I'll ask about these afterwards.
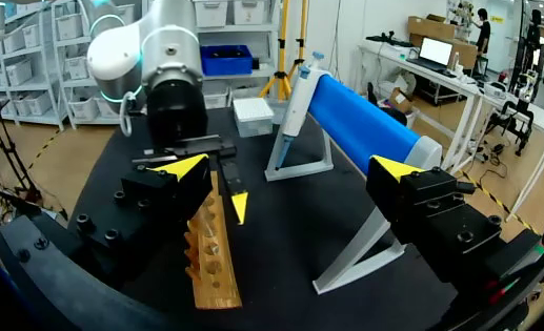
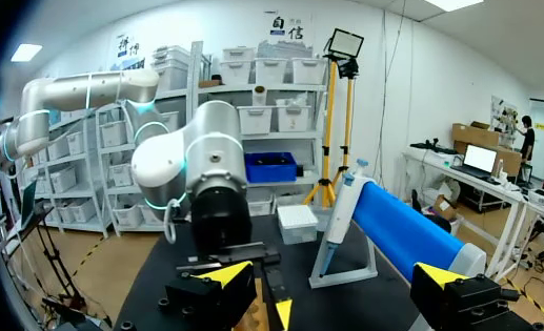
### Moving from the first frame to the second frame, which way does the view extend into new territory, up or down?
up

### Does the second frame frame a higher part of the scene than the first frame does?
yes

